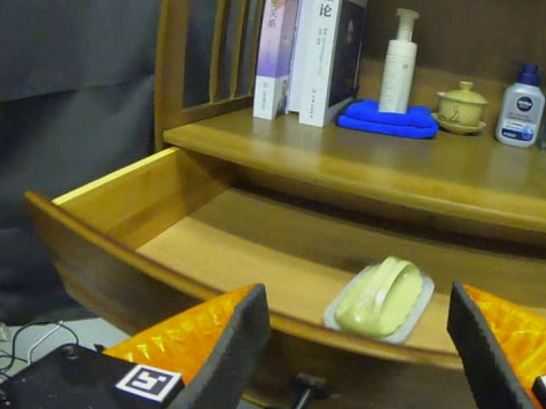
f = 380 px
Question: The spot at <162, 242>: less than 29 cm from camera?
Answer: No.

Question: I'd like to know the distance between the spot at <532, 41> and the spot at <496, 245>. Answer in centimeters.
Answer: About 38.3 cm.

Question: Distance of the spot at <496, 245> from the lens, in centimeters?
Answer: About 39.8 cm.

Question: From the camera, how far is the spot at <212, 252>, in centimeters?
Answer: About 40.1 cm.

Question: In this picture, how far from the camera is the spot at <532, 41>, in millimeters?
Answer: About 433 mm.

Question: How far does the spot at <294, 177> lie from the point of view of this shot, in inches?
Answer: About 13.4 in.

